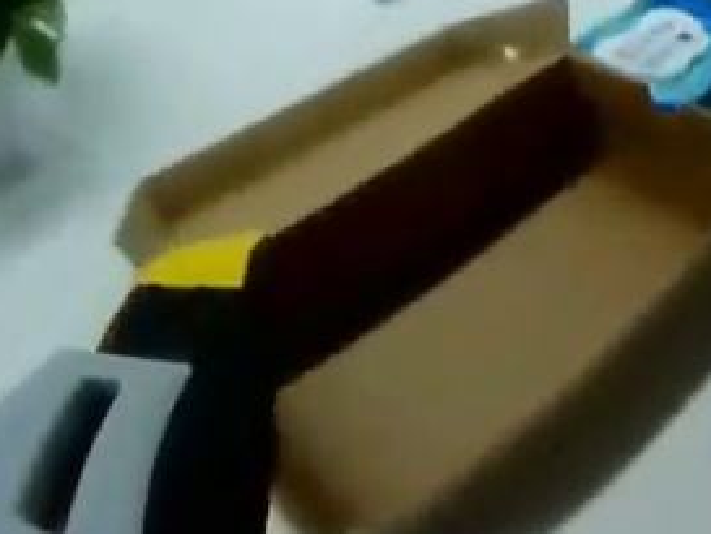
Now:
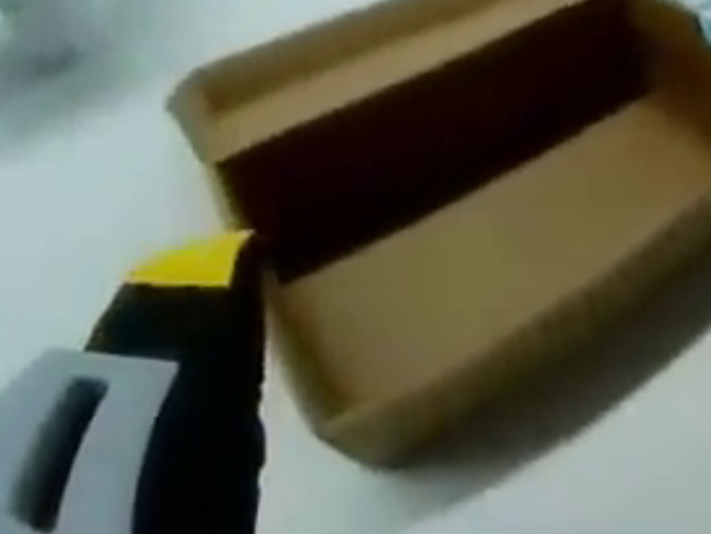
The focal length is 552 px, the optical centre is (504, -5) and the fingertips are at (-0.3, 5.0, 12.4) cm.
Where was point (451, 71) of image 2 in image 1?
[400, 174]
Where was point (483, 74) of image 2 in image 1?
[432, 171]
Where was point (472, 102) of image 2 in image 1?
[426, 199]
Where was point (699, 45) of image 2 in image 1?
[651, 115]
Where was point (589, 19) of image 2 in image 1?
[536, 95]
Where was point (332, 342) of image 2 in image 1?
[325, 456]
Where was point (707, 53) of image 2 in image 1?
[660, 122]
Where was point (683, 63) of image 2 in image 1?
[638, 130]
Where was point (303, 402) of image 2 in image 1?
[298, 529]
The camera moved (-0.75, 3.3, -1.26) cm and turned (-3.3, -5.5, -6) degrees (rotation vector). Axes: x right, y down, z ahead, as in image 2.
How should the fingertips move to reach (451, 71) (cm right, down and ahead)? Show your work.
In image 1: (400, 174)
Lens distortion: too large to triangulate
Depth ~ 31.2 cm
Right of the camera = (x - centre x) * depth / focal length = (451 - 504) * 31.2 / 552 = -3.0 cm
Down from the camera = (y - centre y) * depth / focal length = (71 - (-5)) * 31.2 / 552 = 4.3 cm
From the fingertips = (right, down, depth) - fingertips = (-3.0, 4.3, 31.2) - (-0.3, 5.0, 12.4) = (-2.7, -0.7, 18.8) cm
Would the fingertips close on that exact spot? no
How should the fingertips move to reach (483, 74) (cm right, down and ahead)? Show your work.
In image 1: (432, 171)
Lens distortion: too large to triangulate
Depth ~ 32.5 cm
Right of the camera = (x - centre x) * depth / focal length = (483 - 504) * 32.5 / 552 = -1.2 cm
Down from the camera = (y - centre y) * depth / focal length = (74 - (-5)) * 32.5 / 552 = 4.7 cm
From the fingertips = (right, down, depth) - fingertips = (-1.2, 4.7, 32.5) - (-0.3, 5.0, 12.4) = (-0.9, -0.3, 20.1) cm
Would the fingertips close on that exact spot? no
